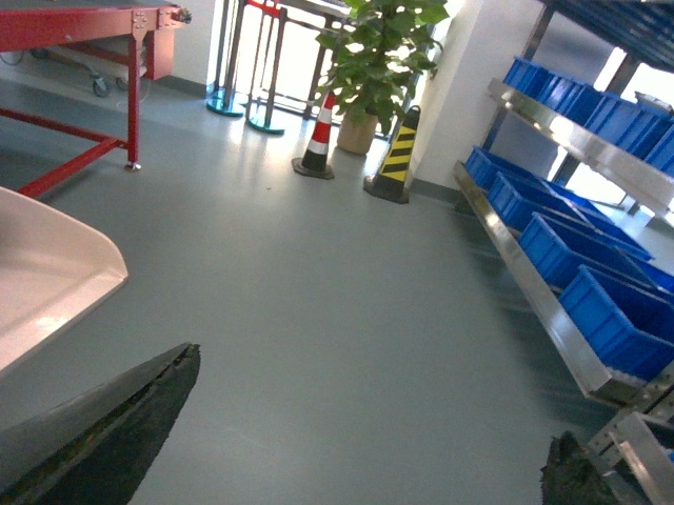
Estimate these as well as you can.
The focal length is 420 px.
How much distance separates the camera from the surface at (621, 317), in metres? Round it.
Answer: Its depth is about 1.33 metres.
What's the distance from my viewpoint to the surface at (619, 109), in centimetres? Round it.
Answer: Looks like 155 centimetres.
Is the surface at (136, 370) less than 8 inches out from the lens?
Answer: Yes
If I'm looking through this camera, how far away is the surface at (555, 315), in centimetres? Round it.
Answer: The depth is 157 centimetres.
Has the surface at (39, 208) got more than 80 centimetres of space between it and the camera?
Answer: No
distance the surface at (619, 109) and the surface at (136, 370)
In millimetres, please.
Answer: Best guess: 1898 millimetres.
